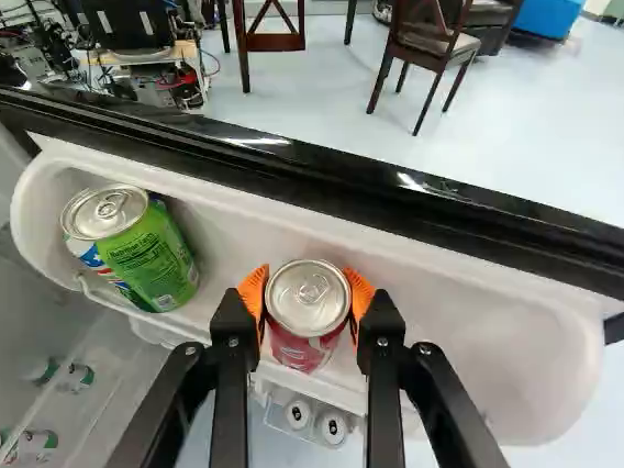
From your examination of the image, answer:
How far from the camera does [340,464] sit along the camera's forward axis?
64.9cm

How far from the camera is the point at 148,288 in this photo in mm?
202

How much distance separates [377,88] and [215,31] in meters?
1.789

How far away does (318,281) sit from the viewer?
0.166 m

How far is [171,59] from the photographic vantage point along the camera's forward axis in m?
1.219

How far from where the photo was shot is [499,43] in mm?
2404

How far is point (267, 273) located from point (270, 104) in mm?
1792

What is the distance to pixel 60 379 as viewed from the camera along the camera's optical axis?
47.5 centimetres

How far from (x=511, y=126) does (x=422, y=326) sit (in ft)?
7.280

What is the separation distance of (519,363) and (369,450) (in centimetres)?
14.8

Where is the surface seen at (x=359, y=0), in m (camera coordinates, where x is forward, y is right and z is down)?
(3.144, 0.579, -2.828)

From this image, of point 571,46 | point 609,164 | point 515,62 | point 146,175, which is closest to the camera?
point 146,175

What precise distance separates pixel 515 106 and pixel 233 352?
270.0 cm

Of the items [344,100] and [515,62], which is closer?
[344,100]

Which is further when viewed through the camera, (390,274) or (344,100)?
(344,100)

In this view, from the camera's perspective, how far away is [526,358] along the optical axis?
0.547ft

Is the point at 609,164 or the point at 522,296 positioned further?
the point at 609,164

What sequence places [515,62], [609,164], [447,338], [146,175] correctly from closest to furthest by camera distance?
[146,175] < [447,338] < [609,164] < [515,62]

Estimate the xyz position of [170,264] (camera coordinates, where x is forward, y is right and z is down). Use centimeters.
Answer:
(20.1, -10.8, 2.3)

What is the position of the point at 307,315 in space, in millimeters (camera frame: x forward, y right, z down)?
(154, -3, 48)

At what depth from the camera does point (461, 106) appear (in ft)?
6.358

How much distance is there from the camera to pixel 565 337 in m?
0.145

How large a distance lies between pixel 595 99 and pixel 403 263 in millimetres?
3457
